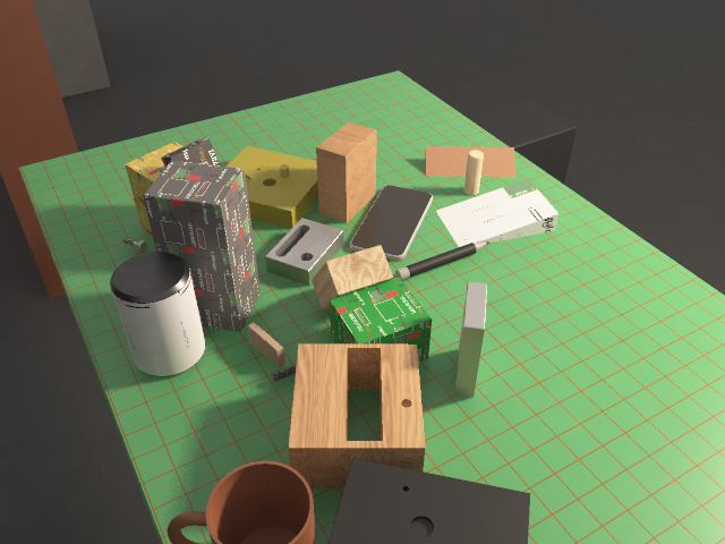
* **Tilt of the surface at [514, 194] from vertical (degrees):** 78°
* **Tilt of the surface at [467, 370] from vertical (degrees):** 0°
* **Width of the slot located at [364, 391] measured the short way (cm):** 3.1 cm
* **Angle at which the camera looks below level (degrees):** 41°
